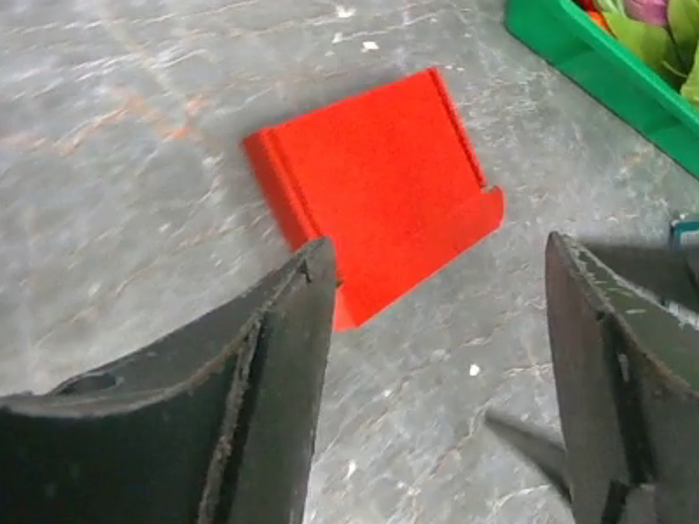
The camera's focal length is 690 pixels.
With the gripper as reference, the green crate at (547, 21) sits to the right.
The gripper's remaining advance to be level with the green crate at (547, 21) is 12 in.
